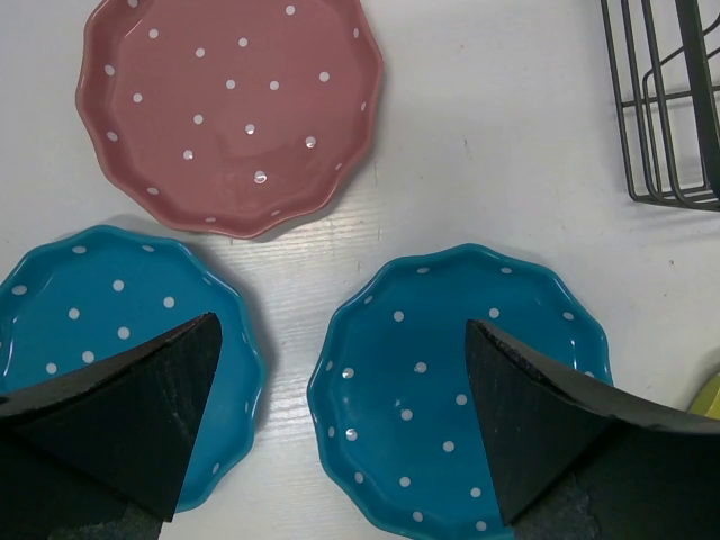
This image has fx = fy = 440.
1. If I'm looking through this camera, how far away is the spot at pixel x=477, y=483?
Estimated at 29.4 centimetres.
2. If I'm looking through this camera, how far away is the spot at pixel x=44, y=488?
Estimated at 6.9 centimetres.
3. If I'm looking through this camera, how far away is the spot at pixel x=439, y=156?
Estimated at 29.9 centimetres.
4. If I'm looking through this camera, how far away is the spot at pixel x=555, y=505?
Estimated at 8.2 centimetres.
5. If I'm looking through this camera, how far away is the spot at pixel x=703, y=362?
Estimated at 29.7 centimetres.
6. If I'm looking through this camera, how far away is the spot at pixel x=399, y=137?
Estimated at 29.9 centimetres.
